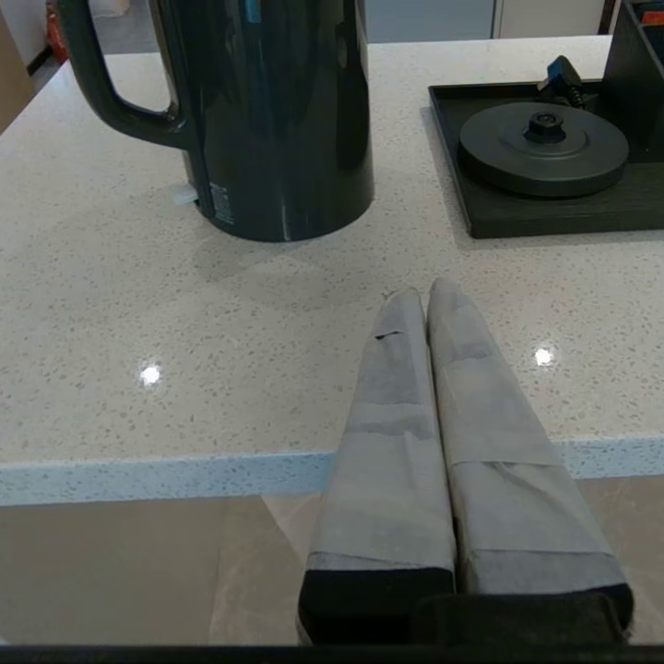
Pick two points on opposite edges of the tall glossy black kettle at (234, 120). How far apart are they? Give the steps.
True size: about 16.7 cm
Endpoints: (103, 120), (369, 120)
Size in the image = 369 - 103 = 266 px
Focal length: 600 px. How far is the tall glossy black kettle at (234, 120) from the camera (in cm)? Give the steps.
Depth = focal length * true size / size in the image = 600 * 16.7 / 266 = 37.7 cm
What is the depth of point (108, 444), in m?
0.317
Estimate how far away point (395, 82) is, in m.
0.640
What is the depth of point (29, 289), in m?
0.411
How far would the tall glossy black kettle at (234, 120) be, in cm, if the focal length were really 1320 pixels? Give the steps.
Depth = focal length * true size / size in the image = 1320 * 16.7 / 266 = 82.9 cm
